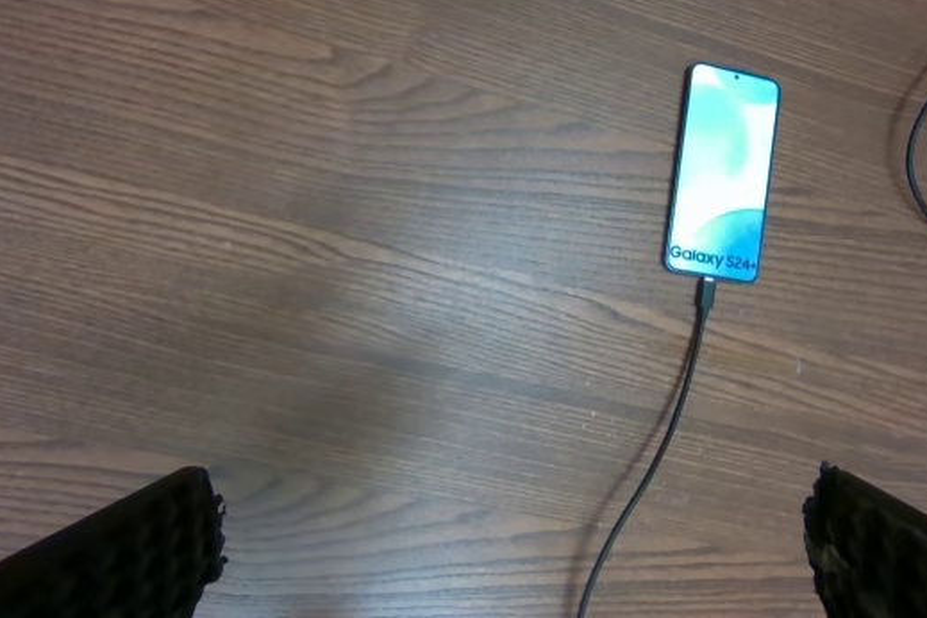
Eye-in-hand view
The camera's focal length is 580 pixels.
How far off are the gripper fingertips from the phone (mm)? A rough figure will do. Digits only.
395

